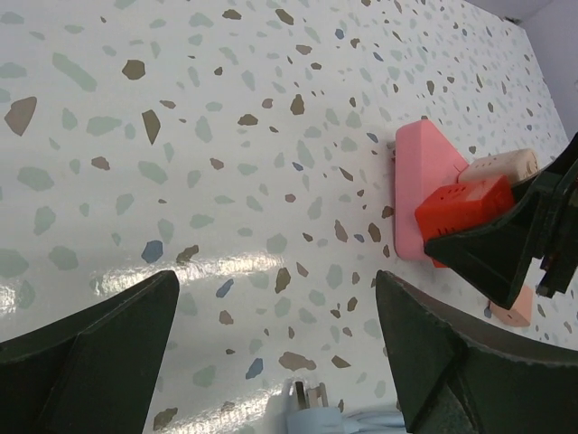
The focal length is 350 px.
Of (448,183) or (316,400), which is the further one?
(448,183)

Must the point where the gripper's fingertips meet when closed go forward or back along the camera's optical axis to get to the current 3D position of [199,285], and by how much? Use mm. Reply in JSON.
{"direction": "forward", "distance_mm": 87}

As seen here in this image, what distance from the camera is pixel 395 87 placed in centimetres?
41.6

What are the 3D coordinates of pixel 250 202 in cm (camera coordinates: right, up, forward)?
(-3.4, 1.3, 27.3)

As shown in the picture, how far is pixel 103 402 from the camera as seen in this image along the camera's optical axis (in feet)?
0.291

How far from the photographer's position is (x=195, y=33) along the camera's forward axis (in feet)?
0.954

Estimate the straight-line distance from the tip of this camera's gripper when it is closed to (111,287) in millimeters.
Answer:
119

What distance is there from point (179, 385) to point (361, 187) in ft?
0.745

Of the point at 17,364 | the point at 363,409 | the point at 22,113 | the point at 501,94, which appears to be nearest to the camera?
the point at 17,364

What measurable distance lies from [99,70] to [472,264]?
30.8cm

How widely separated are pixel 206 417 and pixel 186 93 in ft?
0.747

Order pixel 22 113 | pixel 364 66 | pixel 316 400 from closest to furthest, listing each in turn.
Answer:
pixel 22 113 < pixel 316 400 < pixel 364 66

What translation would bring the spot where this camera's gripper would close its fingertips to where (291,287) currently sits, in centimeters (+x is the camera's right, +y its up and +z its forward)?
(0.5, -2.7, 12.2)

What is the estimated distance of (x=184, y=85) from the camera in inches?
10.72

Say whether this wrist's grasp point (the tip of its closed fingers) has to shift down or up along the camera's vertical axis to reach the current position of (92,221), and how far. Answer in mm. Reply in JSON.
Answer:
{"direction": "up", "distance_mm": 23}

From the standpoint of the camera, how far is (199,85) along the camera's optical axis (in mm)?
279

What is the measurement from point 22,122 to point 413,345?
0.800ft

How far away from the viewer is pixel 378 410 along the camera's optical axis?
0.277m

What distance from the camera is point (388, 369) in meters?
0.294

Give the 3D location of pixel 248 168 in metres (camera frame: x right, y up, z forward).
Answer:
(-0.037, 0.041, 0.280)

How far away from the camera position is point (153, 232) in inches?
9.03

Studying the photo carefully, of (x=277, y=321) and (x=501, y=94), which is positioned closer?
(x=277, y=321)

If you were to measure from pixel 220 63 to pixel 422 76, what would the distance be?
283 mm

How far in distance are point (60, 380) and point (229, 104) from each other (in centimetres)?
25.1

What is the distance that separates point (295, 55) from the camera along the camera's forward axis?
1.129 ft

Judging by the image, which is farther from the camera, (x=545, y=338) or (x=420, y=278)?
(x=545, y=338)

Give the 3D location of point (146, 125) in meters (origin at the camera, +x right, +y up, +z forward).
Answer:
(-0.105, 0.067, 0.248)
